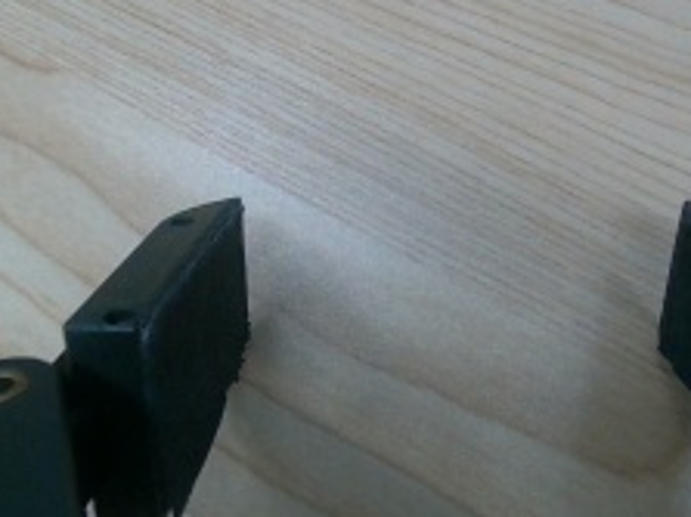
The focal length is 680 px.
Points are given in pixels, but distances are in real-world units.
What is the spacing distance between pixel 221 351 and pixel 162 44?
7.9cm

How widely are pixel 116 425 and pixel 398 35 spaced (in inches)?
3.78

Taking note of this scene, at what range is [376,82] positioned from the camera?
0.129m

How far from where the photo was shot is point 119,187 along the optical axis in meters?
0.122

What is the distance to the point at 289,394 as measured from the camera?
0.340ft

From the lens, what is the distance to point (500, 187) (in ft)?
0.383

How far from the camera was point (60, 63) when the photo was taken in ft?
0.446

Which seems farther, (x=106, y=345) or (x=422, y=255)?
(x=422, y=255)

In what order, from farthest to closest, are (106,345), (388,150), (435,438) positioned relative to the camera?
(388,150) > (435,438) > (106,345)

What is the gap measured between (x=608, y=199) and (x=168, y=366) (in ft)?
0.265

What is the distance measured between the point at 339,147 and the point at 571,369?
56 millimetres

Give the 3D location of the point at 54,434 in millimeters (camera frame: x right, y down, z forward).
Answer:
(-24, 14, 58)

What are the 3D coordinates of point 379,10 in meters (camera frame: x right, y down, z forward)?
(0.007, -0.052, 0.137)

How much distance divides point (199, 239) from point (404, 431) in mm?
43

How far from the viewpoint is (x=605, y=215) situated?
0.371 feet

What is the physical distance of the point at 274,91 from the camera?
129 millimetres

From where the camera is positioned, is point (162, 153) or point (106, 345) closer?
point (106, 345)

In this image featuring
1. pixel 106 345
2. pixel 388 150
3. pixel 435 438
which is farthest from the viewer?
pixel 388 150

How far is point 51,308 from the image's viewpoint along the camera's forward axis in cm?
11.3

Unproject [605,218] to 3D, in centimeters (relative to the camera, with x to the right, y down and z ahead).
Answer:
(4.5, -0.7, 11.3)

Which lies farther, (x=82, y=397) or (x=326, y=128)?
(x=326, y=128)

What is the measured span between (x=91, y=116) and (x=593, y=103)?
0.312 feet

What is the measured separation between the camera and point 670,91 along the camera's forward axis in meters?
0.123
